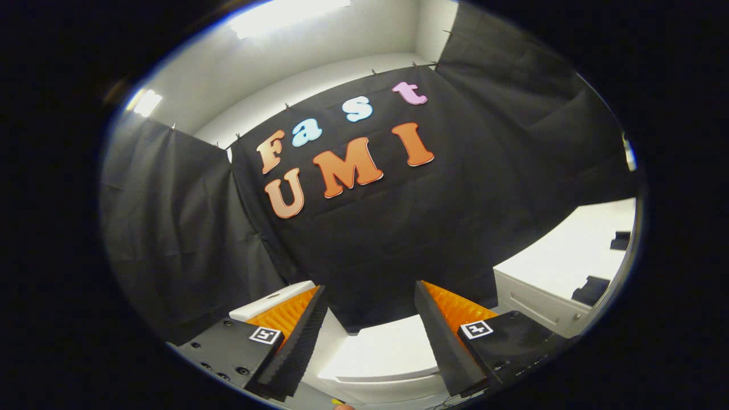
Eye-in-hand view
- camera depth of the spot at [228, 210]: 1136 mm
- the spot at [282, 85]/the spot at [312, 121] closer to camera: the spot at [312, 121]
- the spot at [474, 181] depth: 971 mm
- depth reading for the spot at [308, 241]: 1151 mm
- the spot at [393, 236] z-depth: 1049 mm
